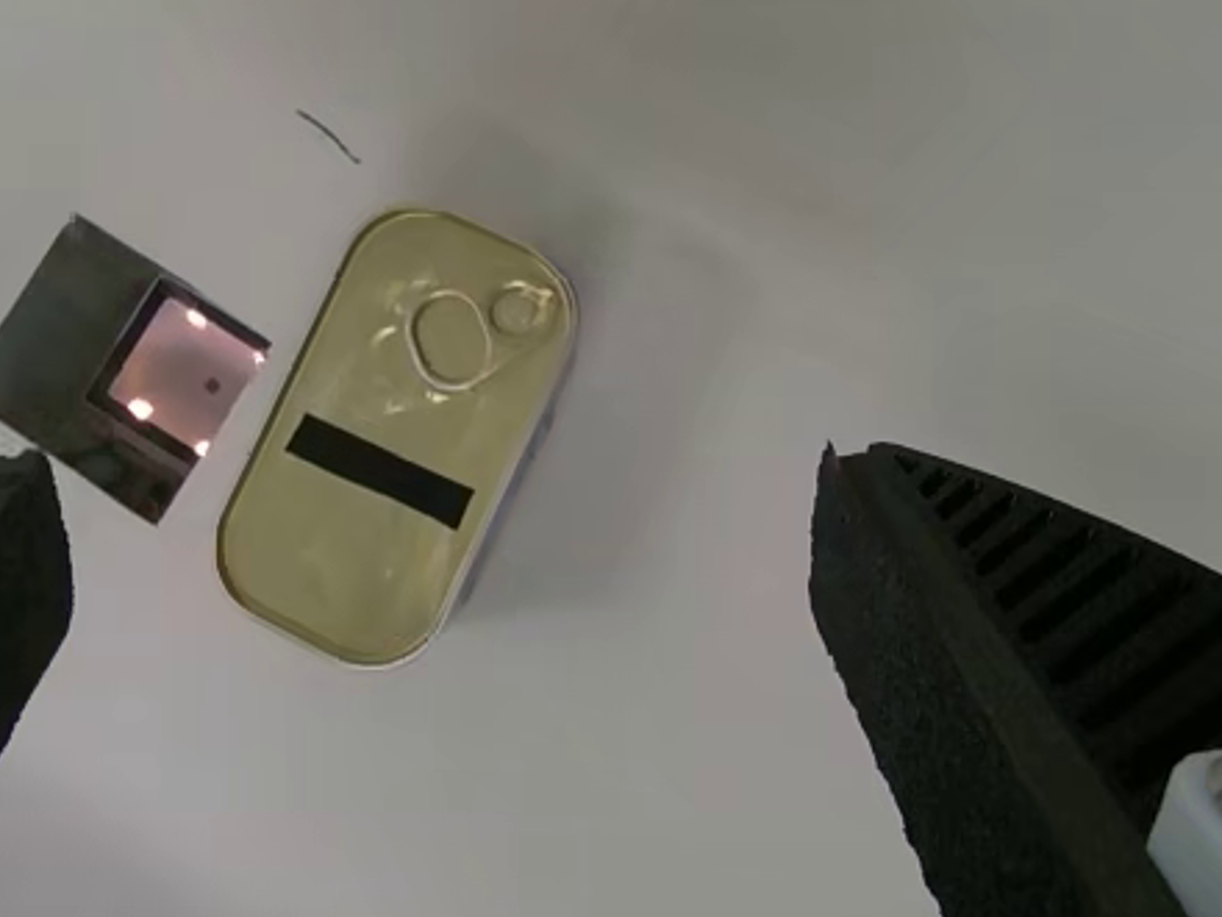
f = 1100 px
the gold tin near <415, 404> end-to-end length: 4.0in
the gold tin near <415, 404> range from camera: 9.7in
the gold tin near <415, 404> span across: 2.2in
